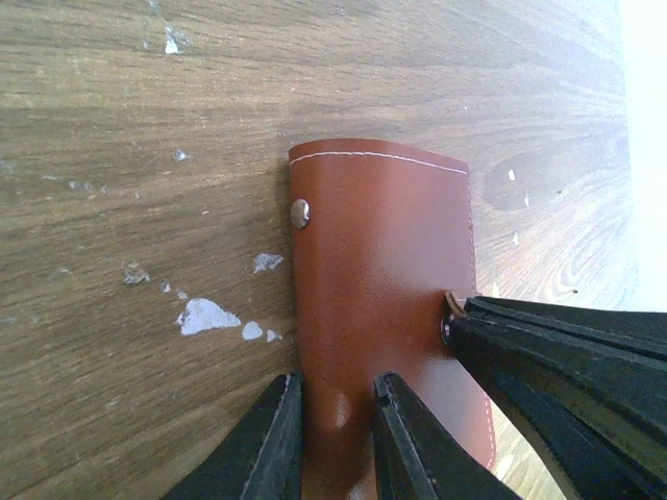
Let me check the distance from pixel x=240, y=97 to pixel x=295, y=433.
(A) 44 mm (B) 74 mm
B
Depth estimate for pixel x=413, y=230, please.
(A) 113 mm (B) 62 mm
A
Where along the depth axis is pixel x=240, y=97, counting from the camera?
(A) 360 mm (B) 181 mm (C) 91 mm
C
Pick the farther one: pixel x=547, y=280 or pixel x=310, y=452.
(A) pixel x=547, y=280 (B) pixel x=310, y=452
A
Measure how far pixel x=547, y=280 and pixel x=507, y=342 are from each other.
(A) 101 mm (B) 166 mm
B
